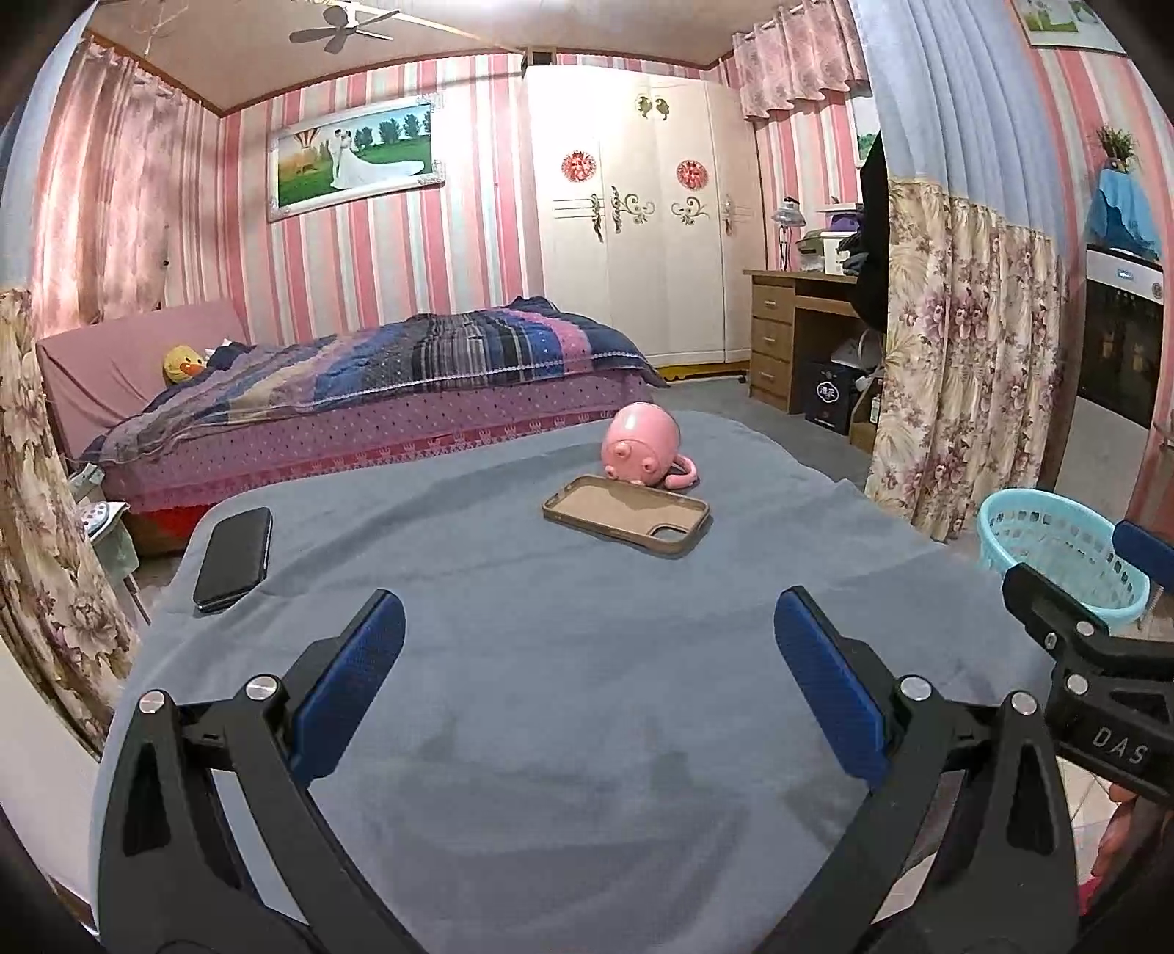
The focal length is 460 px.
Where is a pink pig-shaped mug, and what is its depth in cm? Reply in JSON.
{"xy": [642, 442], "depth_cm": 43.9}
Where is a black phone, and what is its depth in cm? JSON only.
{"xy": [234, 564], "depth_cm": 33.1}
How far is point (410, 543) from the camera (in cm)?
38.7
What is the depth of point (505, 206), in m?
2.79
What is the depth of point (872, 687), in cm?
6.5
